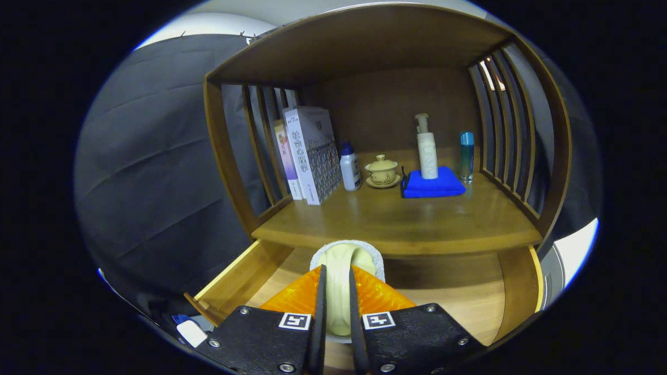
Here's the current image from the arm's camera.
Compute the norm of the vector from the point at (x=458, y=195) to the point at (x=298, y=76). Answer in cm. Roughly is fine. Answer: Approximately 50 cm.
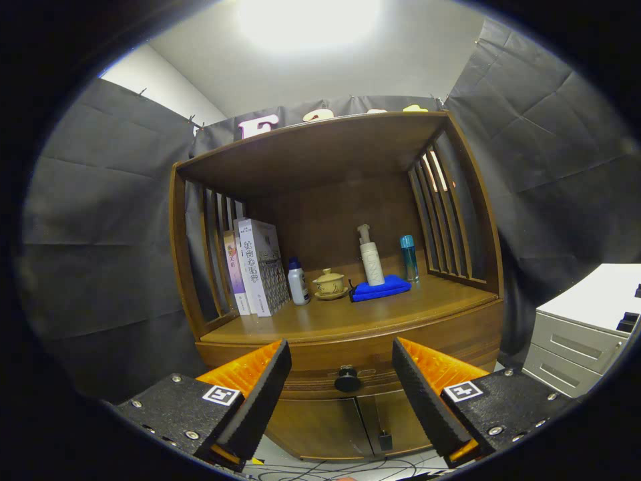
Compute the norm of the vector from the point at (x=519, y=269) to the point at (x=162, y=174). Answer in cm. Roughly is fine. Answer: Approximately 195 cm.
